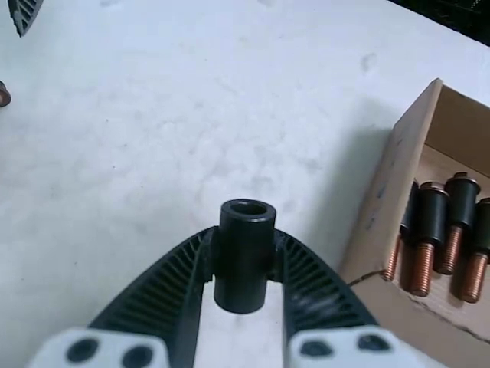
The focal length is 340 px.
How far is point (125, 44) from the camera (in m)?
0.257
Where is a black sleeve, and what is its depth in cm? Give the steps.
Pixel: (245, 254)
Opposite edges: (238, 312), (251, 200)
Size in pixels = sqrt((251 - 238)^2 + (312 - 200)^2) = 113 px
Physical size: about 4.2 cm
Depth = focal length * physical size / size in pixels = 340 * 4.2 / 113 = 12.6 cm
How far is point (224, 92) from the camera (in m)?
0.252
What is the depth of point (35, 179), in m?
0.188
